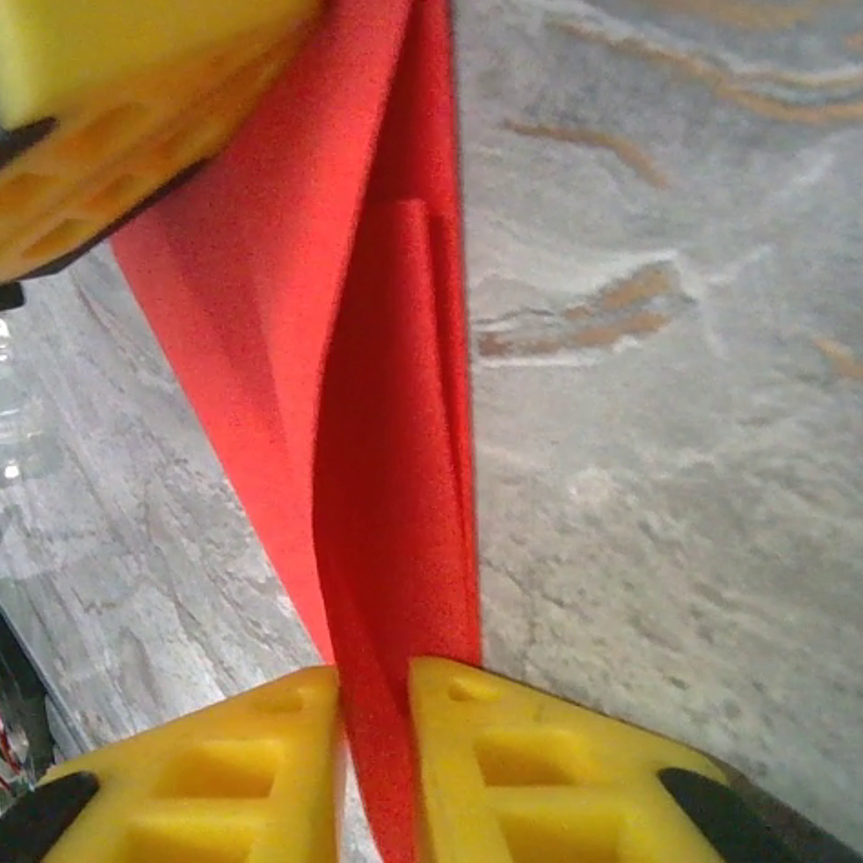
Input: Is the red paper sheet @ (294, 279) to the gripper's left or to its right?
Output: Going by the photo, left.
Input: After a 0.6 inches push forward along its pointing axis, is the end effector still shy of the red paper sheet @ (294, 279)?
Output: Yes
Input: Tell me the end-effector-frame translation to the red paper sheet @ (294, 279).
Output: It's 0.5 inches left, 1.9 inches up and 1.0 inches forward.
